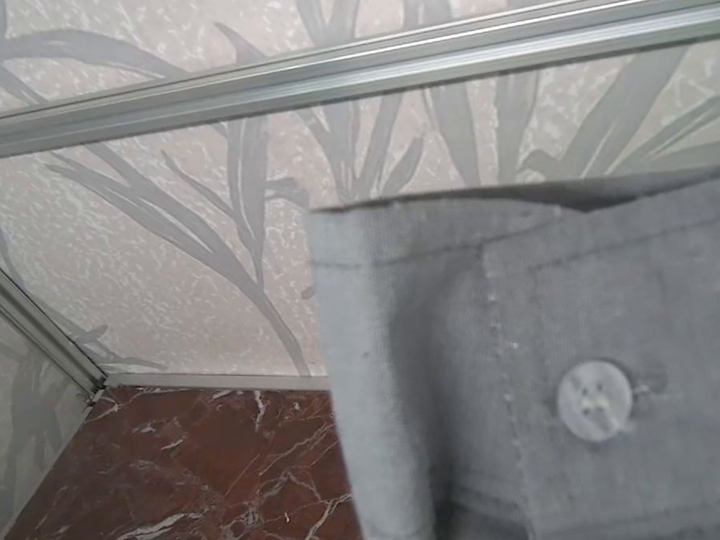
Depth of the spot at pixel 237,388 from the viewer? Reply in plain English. The spot at pixel 237,388 appears at a camera distance of 0.787 metres.
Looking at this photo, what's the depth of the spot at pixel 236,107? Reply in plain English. The depth of the spot at pixel 236,107 is 0.465 metres.
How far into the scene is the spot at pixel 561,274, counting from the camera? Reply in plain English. Judging by eye, the spot at pixel 561,274 is 0.084 metres from the camera.
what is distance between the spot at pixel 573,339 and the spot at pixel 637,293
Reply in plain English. Straight-line distance, the spot at pixel 573,339 to the spot at pixel 637,293: 0.012 metres.
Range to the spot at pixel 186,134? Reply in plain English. The spot at pixel 186,134 has a depth from the camera of 0.561 metres.
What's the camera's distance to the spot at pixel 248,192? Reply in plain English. The spot at pixel 248,192 lies at roughly 0.585 metres from the camera.
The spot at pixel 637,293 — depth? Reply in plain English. The range from the camera to the spot at pixel 637,293 is 0.082 metres.
